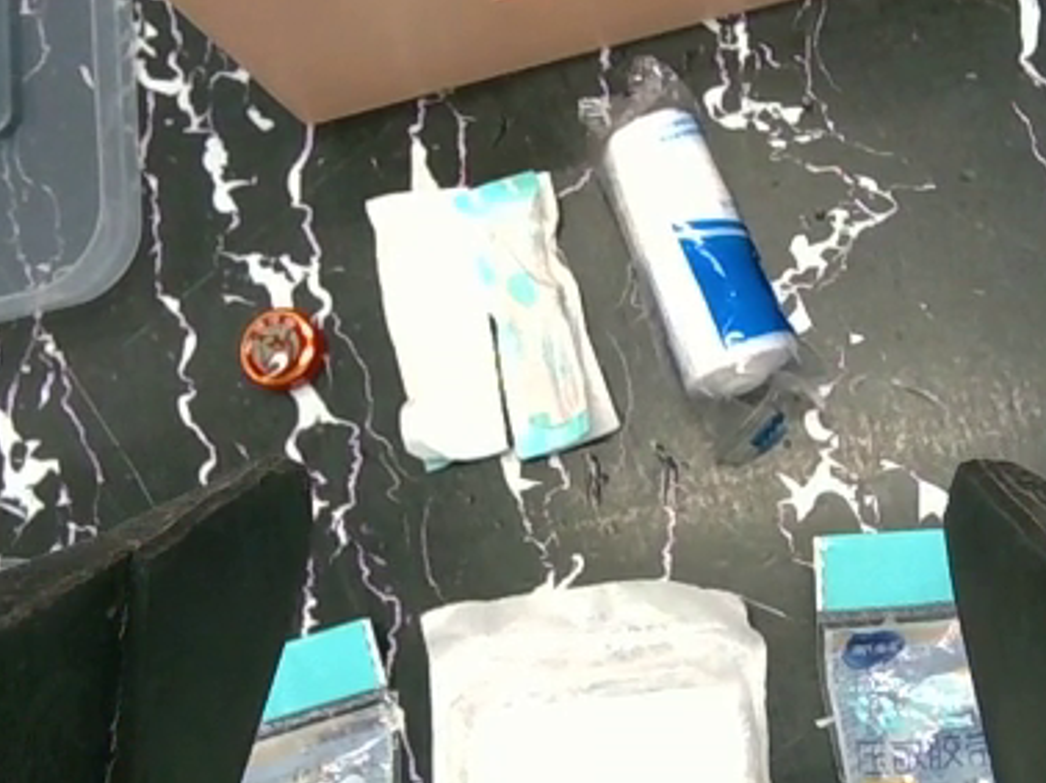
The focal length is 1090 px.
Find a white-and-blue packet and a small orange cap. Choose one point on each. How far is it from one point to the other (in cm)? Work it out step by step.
White-and-blue packet: pixel (493, 314), depth ≈ 33.3 cm
Small orange cap: pixel (283, 349), depth ≈ 33.8 cm
Difference across the image ≈ 6.7 cm
Depth difference = 33.8 − 33.3 = 0.5 cm
Straight-line distance = √(difference across the image² + depth difference²) = √(6.7² + 0.5²) = 6.7 cm
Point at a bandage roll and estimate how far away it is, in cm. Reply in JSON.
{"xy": [698, 250], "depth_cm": 30.3}
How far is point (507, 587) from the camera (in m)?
0.320
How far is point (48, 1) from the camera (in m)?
0.388
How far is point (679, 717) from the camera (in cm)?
29.1
